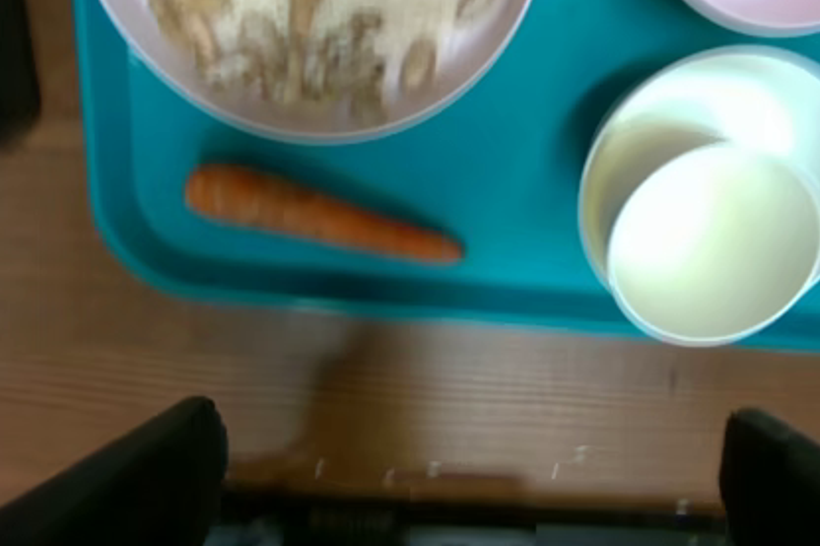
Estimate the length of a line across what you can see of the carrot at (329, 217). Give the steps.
Physical span ≈ 12.5 cm
Edge pixels: (188, 184), (463, 249)
Apparent span = √((463 - 188)² + (249 - 184)²) = 283 px
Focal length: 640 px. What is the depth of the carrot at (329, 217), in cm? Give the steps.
Depth = focal length × physical span / apparent span = 640 × 12.5 / 283 = 28.3 cm
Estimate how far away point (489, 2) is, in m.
0.268
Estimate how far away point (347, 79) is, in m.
0.274
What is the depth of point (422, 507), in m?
0.347
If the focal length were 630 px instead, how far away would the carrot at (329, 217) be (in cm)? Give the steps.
Depth = focal length × physical span / apparent span = 630 × 12.5 / 283 = 27.8 cm
